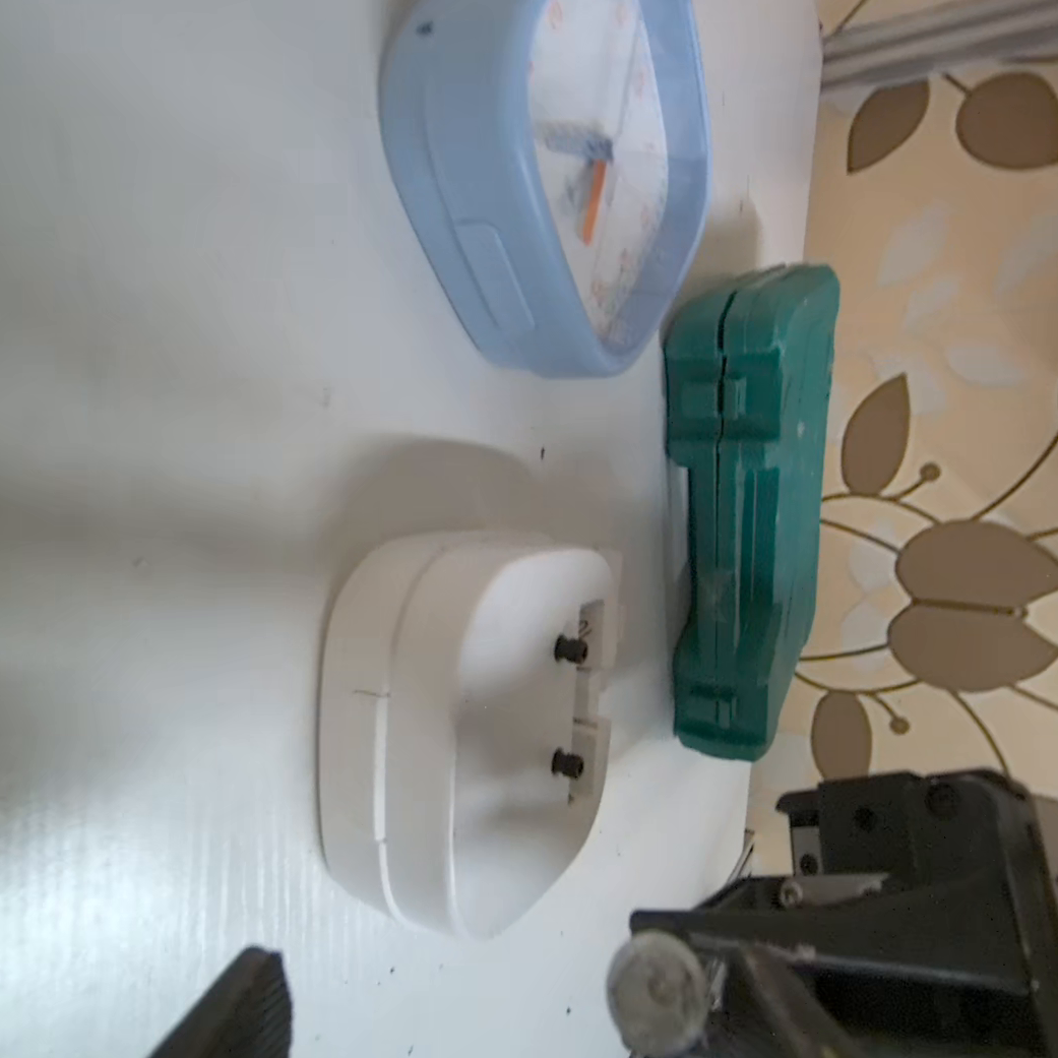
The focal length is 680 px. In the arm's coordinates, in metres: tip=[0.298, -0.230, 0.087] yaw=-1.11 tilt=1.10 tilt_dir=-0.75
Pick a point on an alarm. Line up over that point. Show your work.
Alarm: at (462, 716)
Spot straight below the gripper: (179, 856)
Offset right in the image ≈ 0.038 m
Offset up in the image ≈ 0.020 m
Image right, in the arm's axes = (cos(yaw), sin(yaw)) = (cos(-1.11), sin(-1.11)) = (0.445, -0.896)
Image up, in the arm's axes = (-sin(yaw), cos(yaw)) = (0.896, 0.445)
Move = offset right × image right + offset up × image up = 0.038 × (0.445, -0.896) + 0.020 × (0.896, 0.445) = (0.035, -0.025) m
Goal = tip + move = (0.298, -0.230) + (0.035, -0.025) = (0.333, -0.255) m
Length of the move = √(0.035² + (-0.025)²) = 0.043 m
Lined up before the move (within 0.02 m)? 0.043 ≥ 0.02, so no
